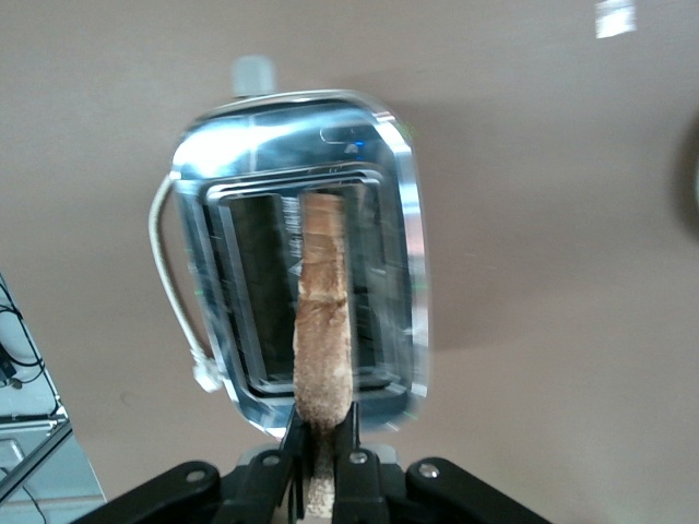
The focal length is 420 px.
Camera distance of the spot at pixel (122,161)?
438 mm
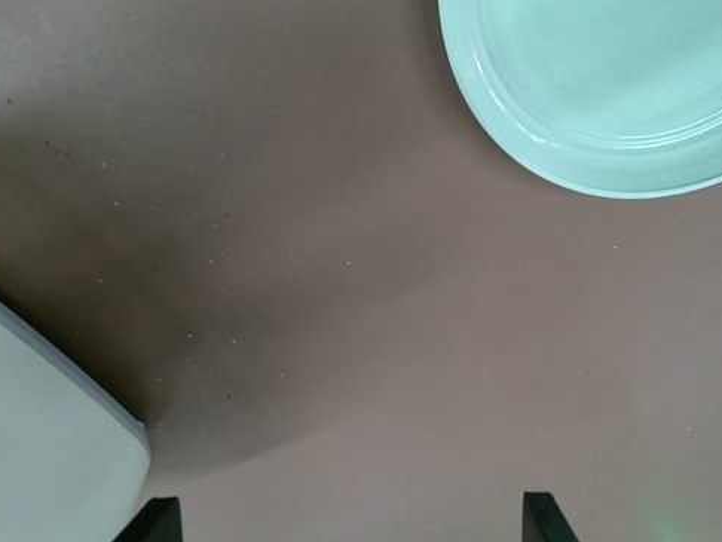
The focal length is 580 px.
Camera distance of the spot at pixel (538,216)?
310 mm
